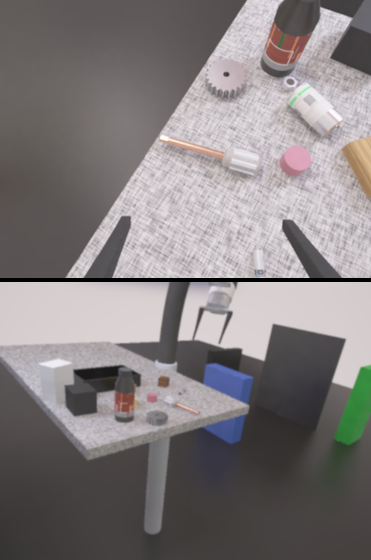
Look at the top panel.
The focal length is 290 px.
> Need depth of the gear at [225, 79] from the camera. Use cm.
The camera is separated from the gear at [225, 79] by 37.1 centimetres.
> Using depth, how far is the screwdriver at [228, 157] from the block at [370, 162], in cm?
From the screwdriver at [228, 157] to the block at [370, 162] it is 15.2 centimetres.
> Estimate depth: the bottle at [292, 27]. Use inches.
The camera is separated from the bottle at [292, 27] by 12.4 inches.
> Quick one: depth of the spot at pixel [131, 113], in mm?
The distance from the camera to the spot at pixel [131, 113] is 1400 millimetres.
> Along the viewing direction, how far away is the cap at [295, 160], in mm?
The cap at [295, 160] appears at a camera distance of 322 millimetres.
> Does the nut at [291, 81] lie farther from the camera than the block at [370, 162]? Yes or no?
Yes.
